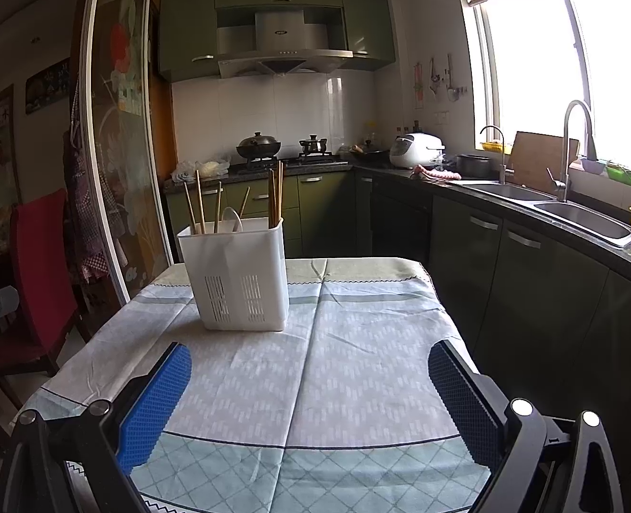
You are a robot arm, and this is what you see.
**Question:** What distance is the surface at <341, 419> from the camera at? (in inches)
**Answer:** 10.7 in

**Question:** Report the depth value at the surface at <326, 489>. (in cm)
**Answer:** 19.6 cm

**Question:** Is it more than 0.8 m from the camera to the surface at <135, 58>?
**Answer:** Yes

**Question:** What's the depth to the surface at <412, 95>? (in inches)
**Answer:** 75.1 in

